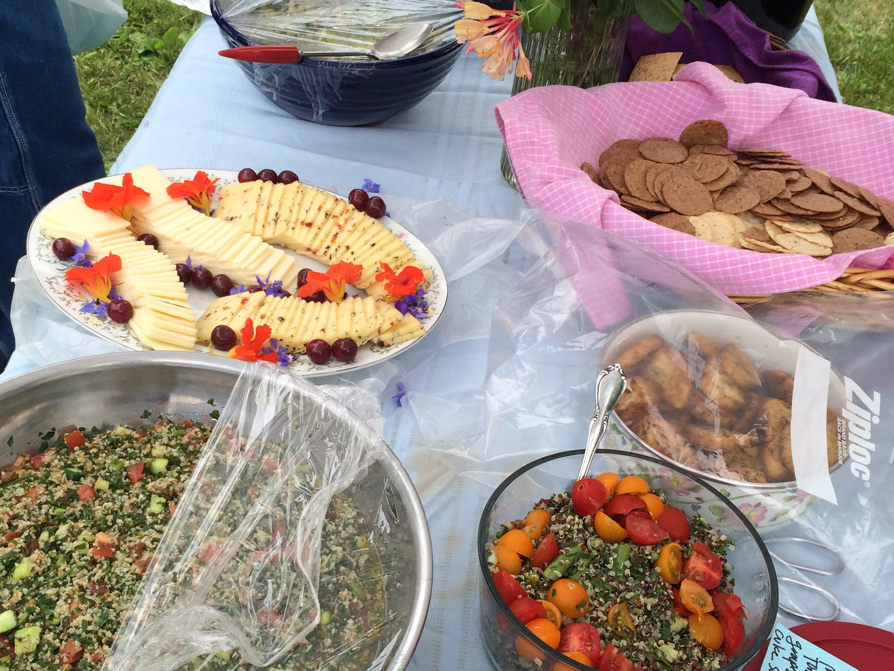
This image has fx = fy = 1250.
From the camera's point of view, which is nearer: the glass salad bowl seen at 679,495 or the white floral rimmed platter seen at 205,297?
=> glass salad bowl
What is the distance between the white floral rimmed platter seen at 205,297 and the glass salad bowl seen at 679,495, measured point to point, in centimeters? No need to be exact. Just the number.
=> 48
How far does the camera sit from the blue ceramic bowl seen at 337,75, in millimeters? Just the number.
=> 1293
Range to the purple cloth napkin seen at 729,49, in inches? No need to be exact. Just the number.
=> 55
